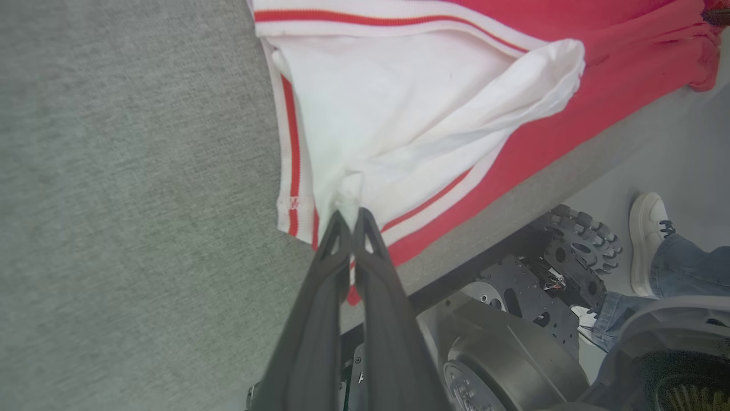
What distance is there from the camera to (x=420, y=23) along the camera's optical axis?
0.12 m

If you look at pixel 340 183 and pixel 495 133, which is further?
pixel 495 133

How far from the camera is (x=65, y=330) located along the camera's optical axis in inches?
3.86

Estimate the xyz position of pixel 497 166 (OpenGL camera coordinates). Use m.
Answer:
(0.077, 0.016, -0.163)

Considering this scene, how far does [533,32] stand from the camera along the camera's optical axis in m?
0.15

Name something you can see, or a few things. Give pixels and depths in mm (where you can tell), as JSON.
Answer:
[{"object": "roller wheel", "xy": [579, 252], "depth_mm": 489}, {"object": "pale floor", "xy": [684, 160]}, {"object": "white sleeve", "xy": [410, 115], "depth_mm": 121}]

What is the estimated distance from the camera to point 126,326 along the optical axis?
107 millimetres

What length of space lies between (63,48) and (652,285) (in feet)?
3.78

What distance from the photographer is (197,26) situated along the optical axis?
0.11 metres

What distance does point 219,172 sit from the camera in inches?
4.47

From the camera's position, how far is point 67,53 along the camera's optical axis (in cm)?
9.4

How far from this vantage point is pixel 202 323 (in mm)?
119

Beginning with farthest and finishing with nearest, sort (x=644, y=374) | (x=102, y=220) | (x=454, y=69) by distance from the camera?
(x=644, y=374), (x=454, y=69), (x=102, y=220)

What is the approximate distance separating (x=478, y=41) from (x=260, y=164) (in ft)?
0.39

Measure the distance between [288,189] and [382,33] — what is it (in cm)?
7.9

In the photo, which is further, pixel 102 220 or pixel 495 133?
pixel 495 133

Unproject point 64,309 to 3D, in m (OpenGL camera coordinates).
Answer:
(-0.112, -0.043, -0.097)

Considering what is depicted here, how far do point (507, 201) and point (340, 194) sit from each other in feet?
0.43
